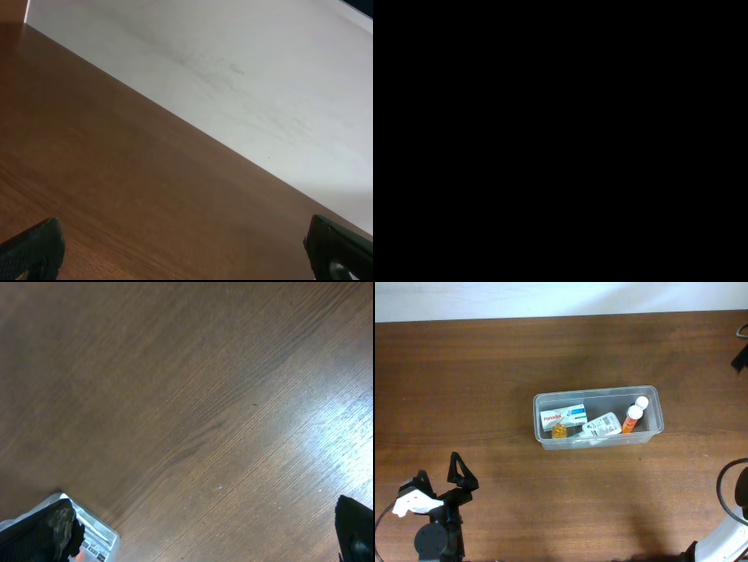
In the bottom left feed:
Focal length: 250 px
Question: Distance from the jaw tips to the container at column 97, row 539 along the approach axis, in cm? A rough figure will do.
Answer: About 14 centimeters along the axis.

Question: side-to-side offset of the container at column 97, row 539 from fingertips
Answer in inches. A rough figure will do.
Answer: I'd say 5 inches left.

